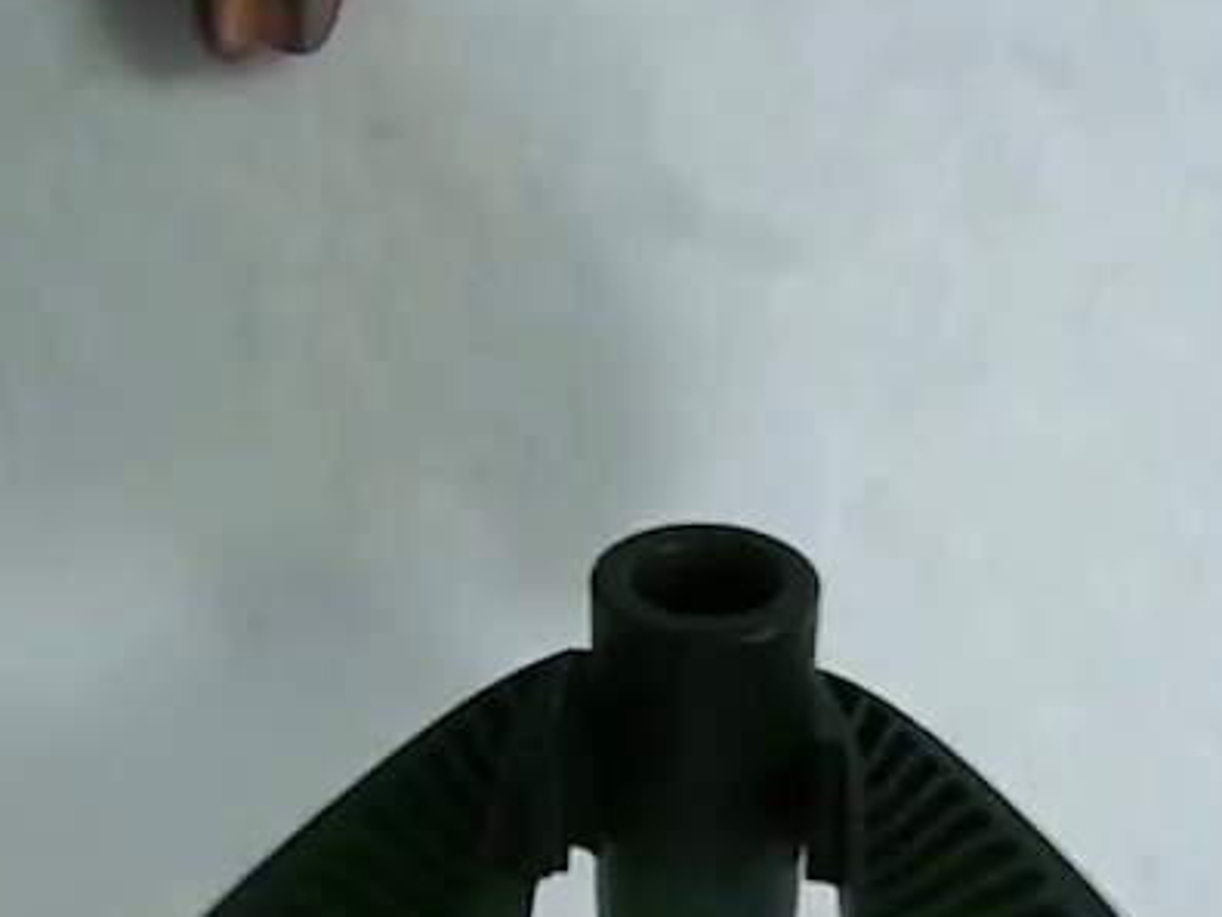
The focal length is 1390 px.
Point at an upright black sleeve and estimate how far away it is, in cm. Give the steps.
Pixel: (708, 742)
Edge pixels: (597, 751), (840, 751)
Size in pixels = 840 - 597 = 243 px
Physical size ≈ 2.1 cm
Depth = focal length · physical size / size in pixels = 1390 · 2.1 / 243 = 12.0 cm
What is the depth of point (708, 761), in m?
0.115
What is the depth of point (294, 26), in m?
0.132
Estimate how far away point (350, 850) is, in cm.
10.0
